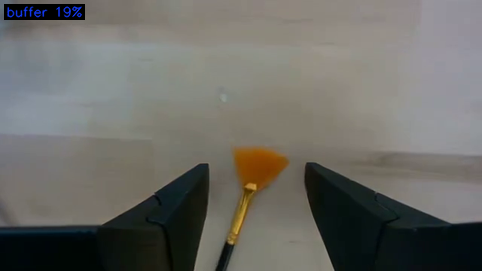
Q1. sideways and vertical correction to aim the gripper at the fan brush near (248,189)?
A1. left: 0.6 centimeters, down: 1.0 centimeters

